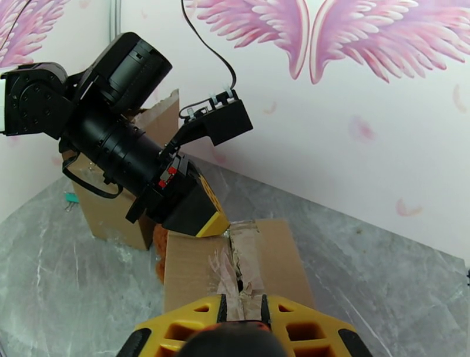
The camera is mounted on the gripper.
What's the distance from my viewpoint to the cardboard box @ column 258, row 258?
approximately 233 mm
